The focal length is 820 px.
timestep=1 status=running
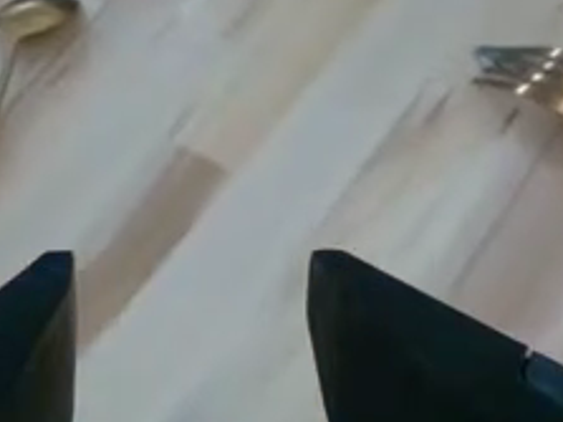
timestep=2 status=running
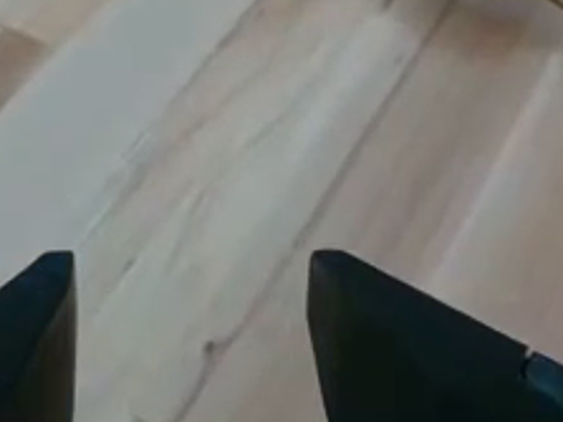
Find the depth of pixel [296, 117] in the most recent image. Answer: 238 mm
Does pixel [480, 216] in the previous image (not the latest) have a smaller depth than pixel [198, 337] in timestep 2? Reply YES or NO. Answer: NO
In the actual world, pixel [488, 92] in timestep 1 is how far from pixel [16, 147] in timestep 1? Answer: 212 mm
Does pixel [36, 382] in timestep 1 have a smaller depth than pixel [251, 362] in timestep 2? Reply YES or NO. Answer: YES
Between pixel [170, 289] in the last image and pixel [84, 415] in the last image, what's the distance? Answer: 38 mm
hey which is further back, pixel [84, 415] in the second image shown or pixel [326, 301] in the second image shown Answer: pixel [84, 415] in the second image shown
